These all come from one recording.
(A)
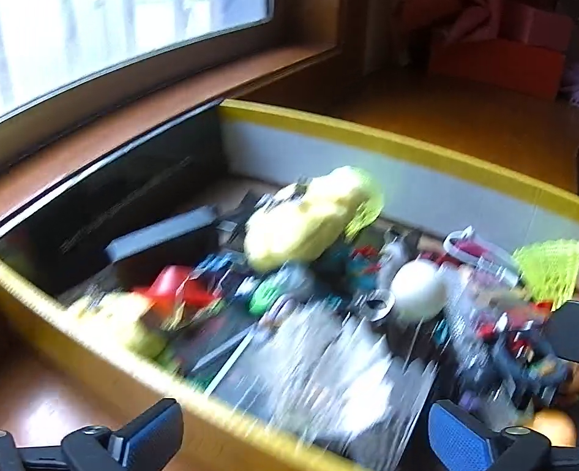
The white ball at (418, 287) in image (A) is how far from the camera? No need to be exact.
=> The white ball at (418, 287) in image (A) sits about 32 centimetres away.
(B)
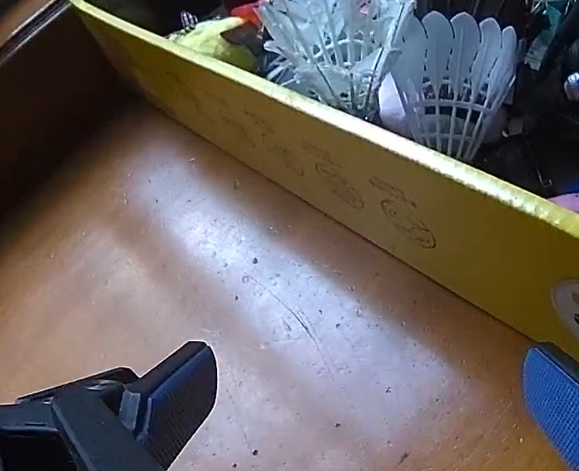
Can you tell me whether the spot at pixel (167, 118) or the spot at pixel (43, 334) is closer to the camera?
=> The spot at pixel (43, 334) sits closer.
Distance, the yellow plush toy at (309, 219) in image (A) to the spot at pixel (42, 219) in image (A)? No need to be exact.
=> I'd say 23 centimetres.
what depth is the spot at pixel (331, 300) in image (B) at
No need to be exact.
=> 30 centimetres.
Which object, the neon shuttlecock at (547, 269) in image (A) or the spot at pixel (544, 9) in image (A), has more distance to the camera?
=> The spot at pixel (544, 9) in image (A) is the more distant one.
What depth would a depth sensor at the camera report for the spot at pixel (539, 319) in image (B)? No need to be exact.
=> 22 centimetres, roughly.
